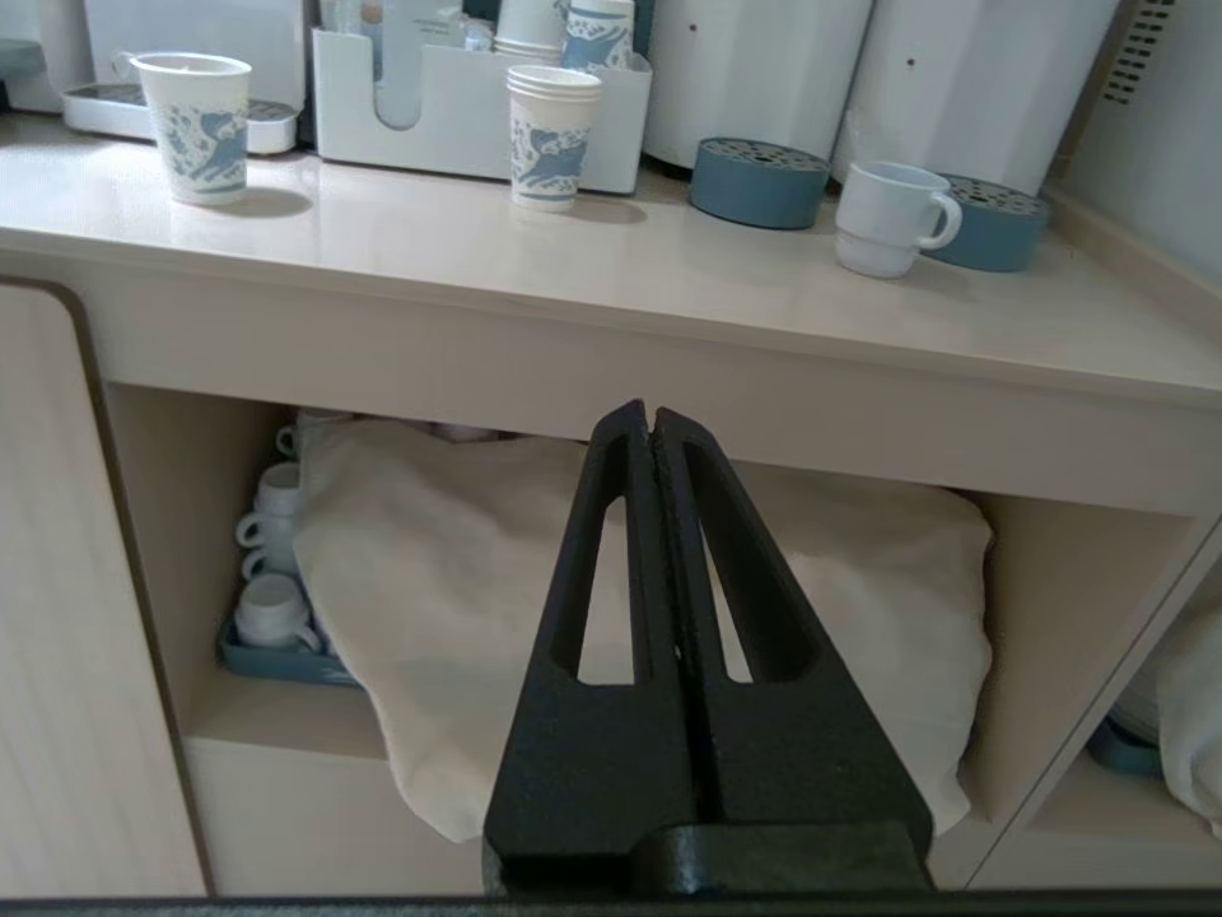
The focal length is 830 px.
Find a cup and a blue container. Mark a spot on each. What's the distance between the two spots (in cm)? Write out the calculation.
Cup: pixel (891, 199), depth ≈ 60.7 cm
Blue container: pixel (252, 660), depth ≈ 84.8 cm
Gap in the image plane ≈ 68.8 cm
Depth gap = 84.8 - 60.7 = 24.1 cm
Straight-line distance = √(gap in the image plane² + depth gap²) = √(68.8² + 24.1²) = 72.9 cm
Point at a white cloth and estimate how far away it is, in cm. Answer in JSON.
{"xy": [433, 517], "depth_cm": 82.2}
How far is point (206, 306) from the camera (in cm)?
54.0
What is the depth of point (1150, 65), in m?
0.808
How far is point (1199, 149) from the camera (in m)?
0.744
